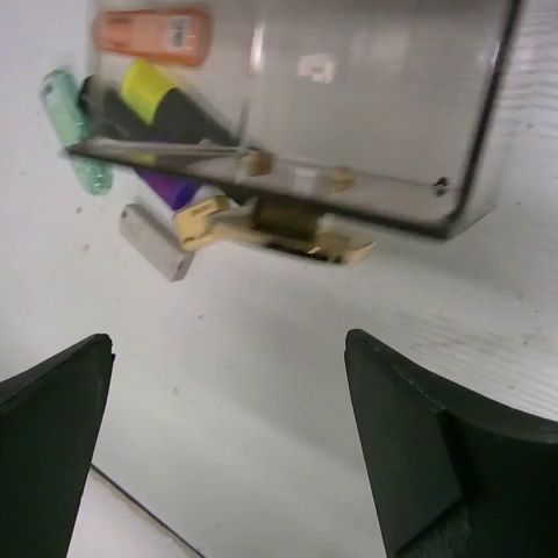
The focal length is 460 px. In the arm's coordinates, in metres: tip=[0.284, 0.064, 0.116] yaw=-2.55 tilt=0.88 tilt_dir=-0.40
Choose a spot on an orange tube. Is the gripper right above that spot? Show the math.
Orange tube: pixel (170, 35)
Where the gripper would land: (341, 292)
Error right in the image: about -0.089 m
Error up in the image: about 0.131 m
Image right, in the arm's axes = (cos(yaw), sin(yaw)) = (cos(-2.55), sin(-2.55)) = (-0.830, -0.558)
Image up, in the arm's axes = (-sin(yaw), cos(yaw)) = (0.558, -0.830)
Move = error right * image right + error up * image up = -0.089 * (-0.830, -0.558) + 0.131 * (0.558, -0.830) = (0.147, -0.059) m
Target = tip + move = (0.284, 0.064) + (0.147, -0.059) = (0.431, 0.005) m
Distance to move = sqrt(0.147^2 + (-0.059)^2) = 0.158 m
Lined up (within 0.02 m)? 0.158 >= 0.02, so no
